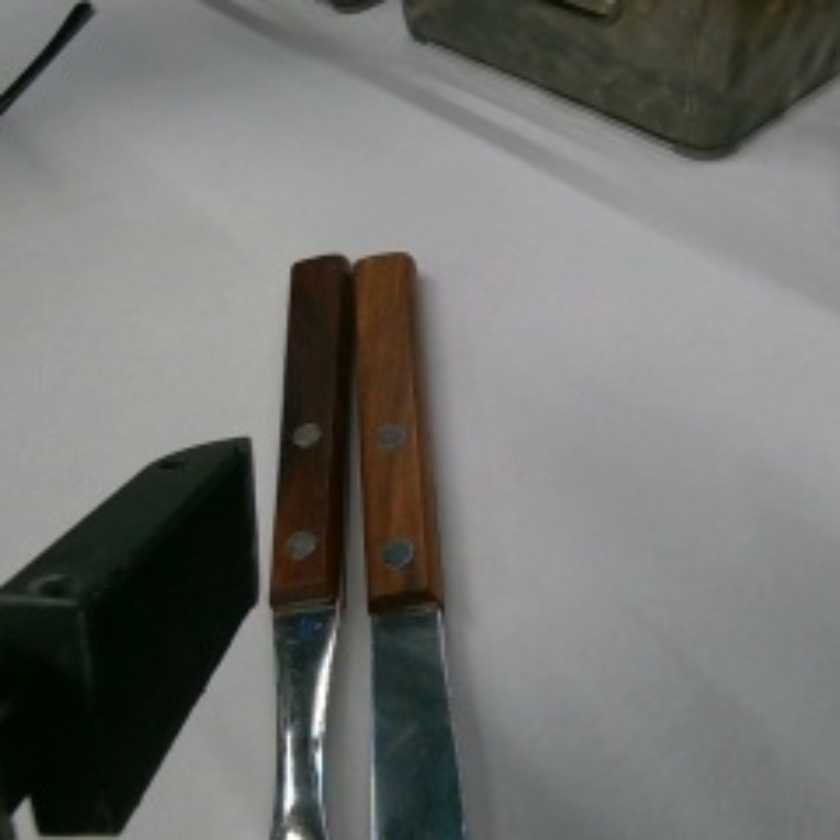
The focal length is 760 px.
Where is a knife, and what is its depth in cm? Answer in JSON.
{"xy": [414, 750], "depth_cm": 12.1}
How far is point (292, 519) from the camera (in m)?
0.146
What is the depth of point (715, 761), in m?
0.118
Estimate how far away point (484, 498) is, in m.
0.154
